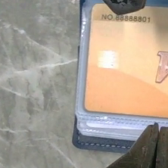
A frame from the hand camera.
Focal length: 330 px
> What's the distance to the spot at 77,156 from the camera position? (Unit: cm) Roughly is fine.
About 20 centimetres from the camera.
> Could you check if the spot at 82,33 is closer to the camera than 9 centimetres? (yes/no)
No
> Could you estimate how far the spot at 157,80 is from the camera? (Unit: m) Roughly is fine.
I'd say 0.16 metres.
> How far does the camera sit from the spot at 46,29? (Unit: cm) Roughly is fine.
Roughly 20 centimetres from the viewpoint.
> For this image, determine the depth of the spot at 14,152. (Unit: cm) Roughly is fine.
The spot at 14,152 sits about 21 centimetres away.
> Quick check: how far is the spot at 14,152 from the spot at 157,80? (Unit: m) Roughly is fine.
They're about 0.10 metres apart.
